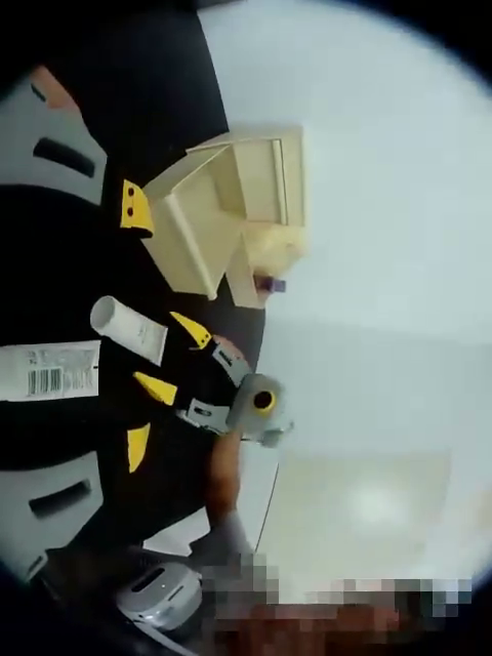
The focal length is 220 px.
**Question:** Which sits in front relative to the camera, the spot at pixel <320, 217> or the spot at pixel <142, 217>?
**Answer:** the spot at pixel <142, 217>

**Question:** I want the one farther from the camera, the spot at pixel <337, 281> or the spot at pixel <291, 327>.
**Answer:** the spot at pixel <291, 327>

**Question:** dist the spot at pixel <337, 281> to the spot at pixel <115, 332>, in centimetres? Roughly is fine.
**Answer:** 63 cm

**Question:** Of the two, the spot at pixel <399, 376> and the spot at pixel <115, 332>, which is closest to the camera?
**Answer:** the spot at pixel <115, 332>

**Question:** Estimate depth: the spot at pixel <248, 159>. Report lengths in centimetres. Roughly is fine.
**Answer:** 20 cm

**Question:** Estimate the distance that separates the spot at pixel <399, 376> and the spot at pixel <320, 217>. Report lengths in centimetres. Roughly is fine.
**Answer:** 64 cm

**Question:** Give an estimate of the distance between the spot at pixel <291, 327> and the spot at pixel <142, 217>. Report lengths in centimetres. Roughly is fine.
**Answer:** 81 cm

